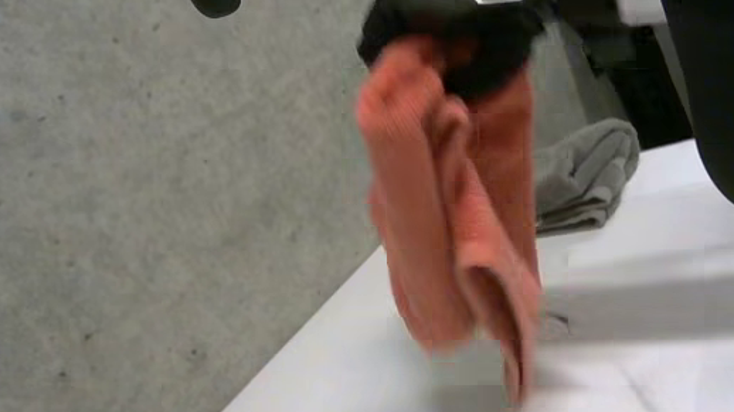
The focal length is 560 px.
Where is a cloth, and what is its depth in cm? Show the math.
Position in the image: (584, 170)
Edges: (585, 128), (588, 227)
Apparent size = √((588 - 585)² + (227 - 128)²) = 99 px
Physical size ≈ 11.7 cm
Depth = focal length × physical size / apparent size = 560 × 11.7 / 99 = 66.2 cm
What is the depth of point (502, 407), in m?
0.432
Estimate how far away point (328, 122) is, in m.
0.909
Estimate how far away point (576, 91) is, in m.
1.704
